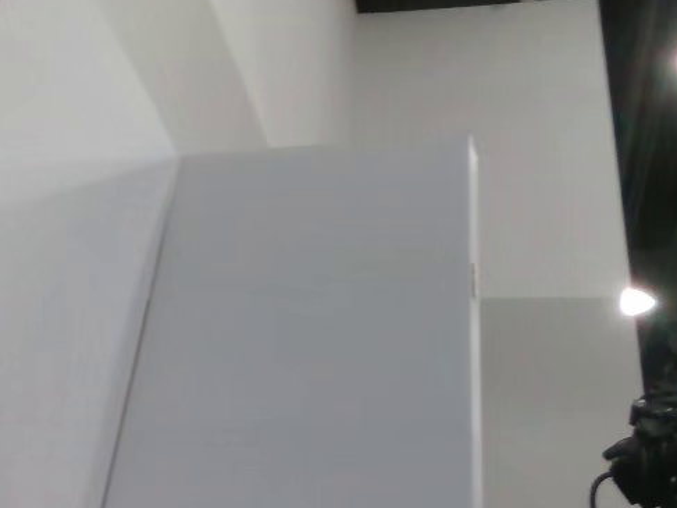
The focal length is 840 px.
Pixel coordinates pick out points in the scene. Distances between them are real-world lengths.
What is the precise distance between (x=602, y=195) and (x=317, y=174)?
1.204m

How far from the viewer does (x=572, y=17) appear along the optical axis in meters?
2.401

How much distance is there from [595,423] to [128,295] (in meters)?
1.126

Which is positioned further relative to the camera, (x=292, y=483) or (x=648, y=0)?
(x=648, y=0)

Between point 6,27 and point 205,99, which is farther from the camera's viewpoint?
point 205,99

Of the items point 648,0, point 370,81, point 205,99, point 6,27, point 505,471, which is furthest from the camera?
point 648,0

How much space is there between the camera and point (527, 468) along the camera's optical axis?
1676 mm

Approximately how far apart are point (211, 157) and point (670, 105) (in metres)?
3.773

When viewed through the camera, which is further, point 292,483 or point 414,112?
point 414,112

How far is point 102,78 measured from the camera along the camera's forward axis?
0.930 m

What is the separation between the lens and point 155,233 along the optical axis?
1.016m

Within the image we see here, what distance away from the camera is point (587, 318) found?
1858 millimetres

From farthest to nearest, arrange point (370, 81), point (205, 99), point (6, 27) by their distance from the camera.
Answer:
1. point (370, 81)
2. point (205, 99)
3. point (6, 27)

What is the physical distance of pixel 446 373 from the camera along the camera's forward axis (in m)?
0.869

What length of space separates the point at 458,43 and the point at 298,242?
155.7 centimetres

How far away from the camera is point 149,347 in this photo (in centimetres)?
93.0

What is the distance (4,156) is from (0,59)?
86 millimetres

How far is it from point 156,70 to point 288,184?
222mm

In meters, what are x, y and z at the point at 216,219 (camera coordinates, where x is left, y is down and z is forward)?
(0.147, -0.042, 1.020)

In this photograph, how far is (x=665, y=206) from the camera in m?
4.858

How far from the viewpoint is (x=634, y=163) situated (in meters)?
4.681

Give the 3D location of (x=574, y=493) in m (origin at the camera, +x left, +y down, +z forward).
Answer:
(-0.457, 0.464, 1.640)

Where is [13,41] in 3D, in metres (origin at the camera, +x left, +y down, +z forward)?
(0.293, -0.192, 0.775)
